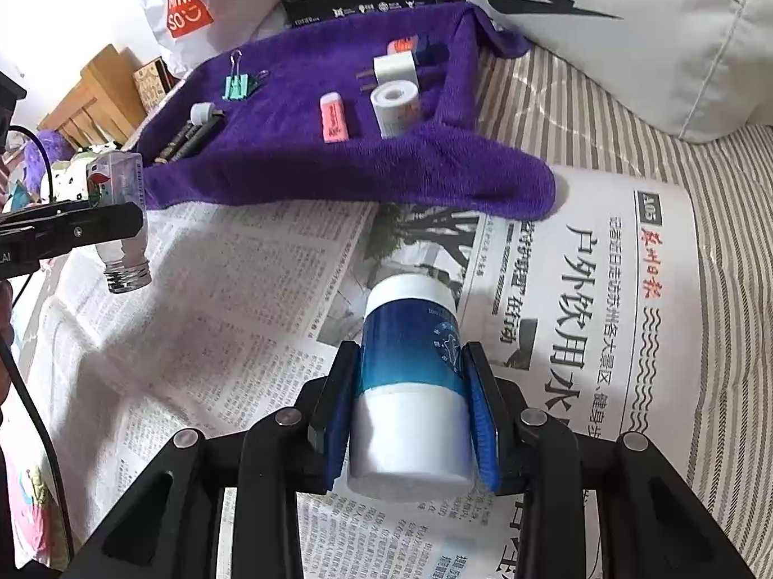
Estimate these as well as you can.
Prompt: Suppose a person claims the tape roll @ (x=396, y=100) is closer to the lens than the bottle @ (x=411, y=442). Is that person wrong or right?
1. wrong 2. right
Response: 1. wrong

Prompt: If the gripper always grabs whichever remaining object is closest to the camera, would it grab the tape roll earlier than the bottle @ (x=411, y=442)?
1. yes 2. no
Response: 2. no

